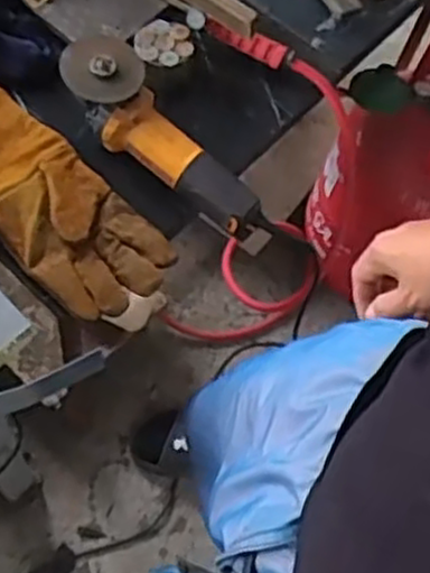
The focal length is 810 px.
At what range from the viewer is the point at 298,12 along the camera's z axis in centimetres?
107.9

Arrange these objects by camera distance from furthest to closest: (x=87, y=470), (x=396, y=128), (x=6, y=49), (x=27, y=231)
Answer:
(x=87, y=470) → (x=396, y=128) → (x=6, y=49) → (x=27, y=231)

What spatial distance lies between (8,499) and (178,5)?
80.9cm

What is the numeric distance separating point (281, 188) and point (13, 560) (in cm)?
81.7

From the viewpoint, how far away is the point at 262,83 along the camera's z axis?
104.4 centimetres

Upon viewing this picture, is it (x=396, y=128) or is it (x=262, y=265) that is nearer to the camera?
(x=396, y=128)

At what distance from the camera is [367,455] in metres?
0.40

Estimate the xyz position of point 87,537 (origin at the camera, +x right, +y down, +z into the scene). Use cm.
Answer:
(-21.1, 41.4, 135.3)

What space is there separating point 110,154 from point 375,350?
50.6 cm

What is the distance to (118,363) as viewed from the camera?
1447 mm

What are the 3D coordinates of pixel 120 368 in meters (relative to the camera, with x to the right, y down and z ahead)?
(-0.169, 0.145, 1.444)

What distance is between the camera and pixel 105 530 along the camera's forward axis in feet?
4.47

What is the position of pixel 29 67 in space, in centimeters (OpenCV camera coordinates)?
(-23.2, -27.3, 98.4)

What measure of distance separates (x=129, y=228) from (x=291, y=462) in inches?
16.90

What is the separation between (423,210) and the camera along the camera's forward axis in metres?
1.20

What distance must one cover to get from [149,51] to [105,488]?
2.510 ft

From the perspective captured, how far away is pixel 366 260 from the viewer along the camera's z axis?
642 mm

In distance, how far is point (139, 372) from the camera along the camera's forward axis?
1.45m

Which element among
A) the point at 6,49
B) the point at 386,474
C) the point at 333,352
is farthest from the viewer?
the point at 6,49

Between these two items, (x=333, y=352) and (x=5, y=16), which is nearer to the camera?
(x=333, y=352)

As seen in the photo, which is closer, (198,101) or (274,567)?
(274,567)

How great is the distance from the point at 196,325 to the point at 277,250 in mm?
207

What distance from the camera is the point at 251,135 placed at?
101.0 centimetres
